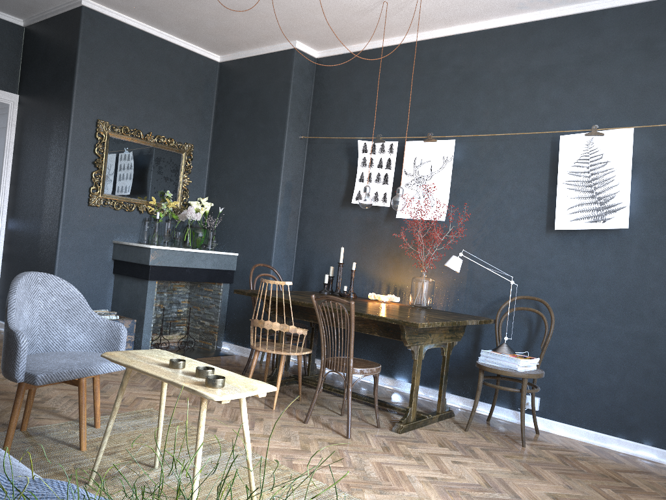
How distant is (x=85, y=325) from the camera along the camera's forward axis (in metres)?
3.08

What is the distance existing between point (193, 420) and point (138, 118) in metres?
3.21

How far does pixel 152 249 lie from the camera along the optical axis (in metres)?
4.98

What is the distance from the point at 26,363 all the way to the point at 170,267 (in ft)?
8.32

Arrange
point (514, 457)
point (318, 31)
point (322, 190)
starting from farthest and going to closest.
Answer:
point (322, 190)
point (318, 31)
point (514, 457)

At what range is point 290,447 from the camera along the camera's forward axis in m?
3.12

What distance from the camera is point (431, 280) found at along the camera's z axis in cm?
439

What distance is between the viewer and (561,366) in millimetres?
4012

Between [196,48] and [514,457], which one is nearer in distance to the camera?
[514,457]

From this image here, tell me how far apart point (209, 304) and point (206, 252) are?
625mm

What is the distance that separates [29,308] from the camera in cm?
287

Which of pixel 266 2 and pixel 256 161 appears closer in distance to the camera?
pixel 266 2

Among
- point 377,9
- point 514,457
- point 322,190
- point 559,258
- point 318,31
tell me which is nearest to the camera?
point 514,457

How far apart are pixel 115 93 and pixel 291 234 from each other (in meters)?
2.04

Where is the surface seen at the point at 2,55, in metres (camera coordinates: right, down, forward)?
(-3.16, -1.95, 5.51)

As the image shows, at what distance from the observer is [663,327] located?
364cm

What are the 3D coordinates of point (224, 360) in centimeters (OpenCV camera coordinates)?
(-99, 92, 524)

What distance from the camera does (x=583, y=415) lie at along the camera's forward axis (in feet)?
12.8

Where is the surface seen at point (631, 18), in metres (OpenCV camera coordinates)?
(2.00, -1.61, 3.87)

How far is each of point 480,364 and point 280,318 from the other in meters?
1.54

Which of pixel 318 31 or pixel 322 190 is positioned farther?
pixel 322 190

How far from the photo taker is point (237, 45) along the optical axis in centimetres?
567

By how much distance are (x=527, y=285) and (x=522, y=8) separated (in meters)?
2.02
